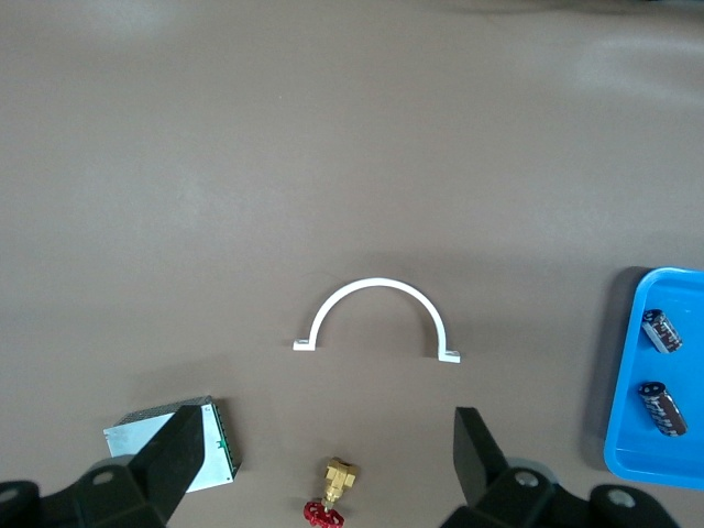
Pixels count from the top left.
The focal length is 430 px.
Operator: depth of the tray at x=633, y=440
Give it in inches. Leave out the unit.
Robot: 21.3
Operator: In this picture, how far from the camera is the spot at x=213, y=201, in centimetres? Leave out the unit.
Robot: 50.6
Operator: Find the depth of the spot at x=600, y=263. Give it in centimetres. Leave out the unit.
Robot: 52.2
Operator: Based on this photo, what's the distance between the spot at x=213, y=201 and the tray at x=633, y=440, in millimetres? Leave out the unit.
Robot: 604
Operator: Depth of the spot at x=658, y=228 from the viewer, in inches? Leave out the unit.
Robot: 20.5
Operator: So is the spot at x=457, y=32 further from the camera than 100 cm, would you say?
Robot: nope
